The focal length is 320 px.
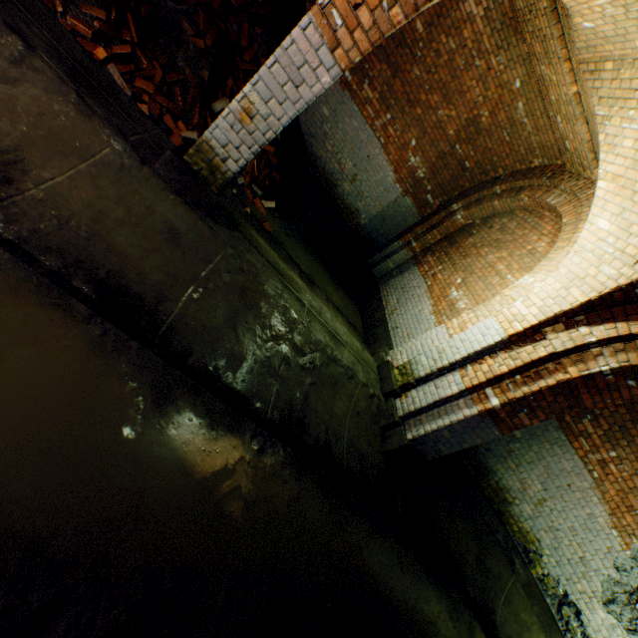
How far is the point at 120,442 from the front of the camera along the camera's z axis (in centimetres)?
204

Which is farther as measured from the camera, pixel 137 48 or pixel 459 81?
pixel 459 81

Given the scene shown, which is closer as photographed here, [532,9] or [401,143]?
[532,9]

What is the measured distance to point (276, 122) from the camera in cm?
284

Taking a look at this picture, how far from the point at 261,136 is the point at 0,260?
2.17 metres

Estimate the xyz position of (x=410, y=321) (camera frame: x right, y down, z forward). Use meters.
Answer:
(1.87, 0.05, 6.53)

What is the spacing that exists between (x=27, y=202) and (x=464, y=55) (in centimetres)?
708

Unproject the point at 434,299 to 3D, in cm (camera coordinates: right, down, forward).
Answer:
(235, -40, 651)

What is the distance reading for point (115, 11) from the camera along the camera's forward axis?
3572mm

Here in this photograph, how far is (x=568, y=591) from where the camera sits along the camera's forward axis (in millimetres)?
5441

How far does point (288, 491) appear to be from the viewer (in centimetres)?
298

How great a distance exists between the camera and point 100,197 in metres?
2.61

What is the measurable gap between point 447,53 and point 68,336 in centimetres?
747

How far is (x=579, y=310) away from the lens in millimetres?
3789

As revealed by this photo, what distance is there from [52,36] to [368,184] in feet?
20.5

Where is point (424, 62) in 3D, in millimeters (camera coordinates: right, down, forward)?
(2034, -4963, 6168)

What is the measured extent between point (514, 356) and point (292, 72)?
3969 millimetres

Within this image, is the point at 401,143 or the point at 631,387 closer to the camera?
the point at 631,387

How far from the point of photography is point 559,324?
12.9ft

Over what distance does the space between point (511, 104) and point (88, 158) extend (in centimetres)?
686

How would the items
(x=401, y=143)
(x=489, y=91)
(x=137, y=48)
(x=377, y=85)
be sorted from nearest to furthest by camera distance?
1. (x=137, y=48)
2. (x=489, y=91)
3. (x=377, y=85)
4. (x=401, y=143)

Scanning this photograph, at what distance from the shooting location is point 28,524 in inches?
60.3

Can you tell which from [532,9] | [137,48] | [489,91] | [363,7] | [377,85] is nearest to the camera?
[363,7]
